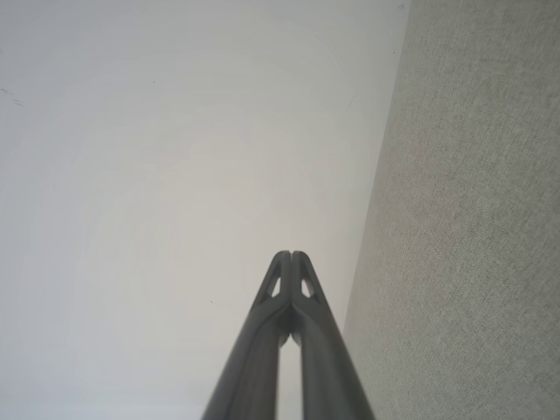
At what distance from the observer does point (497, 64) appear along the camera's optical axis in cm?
16.7

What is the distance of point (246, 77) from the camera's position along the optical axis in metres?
0.445

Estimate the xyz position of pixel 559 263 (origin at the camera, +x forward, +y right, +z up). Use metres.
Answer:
(0.130, 0.134, -0.026)

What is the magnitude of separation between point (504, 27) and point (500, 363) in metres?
0.200

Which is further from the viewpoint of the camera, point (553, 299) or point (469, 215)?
point (469, 215)

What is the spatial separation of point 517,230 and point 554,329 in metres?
0.051

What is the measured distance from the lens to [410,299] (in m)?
0.277

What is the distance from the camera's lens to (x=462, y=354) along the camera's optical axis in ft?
0.653

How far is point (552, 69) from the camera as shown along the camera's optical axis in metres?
0.129

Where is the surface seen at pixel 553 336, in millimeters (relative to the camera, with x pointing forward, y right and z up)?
(133, 134, -62)

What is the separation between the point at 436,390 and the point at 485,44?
261 mm

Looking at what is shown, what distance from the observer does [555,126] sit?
0.129 meters

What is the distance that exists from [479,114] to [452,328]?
154 mm

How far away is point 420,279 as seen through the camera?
0.853ft

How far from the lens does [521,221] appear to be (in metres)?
0.151

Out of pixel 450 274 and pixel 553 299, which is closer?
pixel 553 299

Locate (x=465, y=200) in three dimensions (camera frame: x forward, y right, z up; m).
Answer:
(0.198, 0.131, 0.006)

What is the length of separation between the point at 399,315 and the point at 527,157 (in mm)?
211

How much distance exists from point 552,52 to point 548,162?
0.172 ft

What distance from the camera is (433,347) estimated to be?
234 millimetres
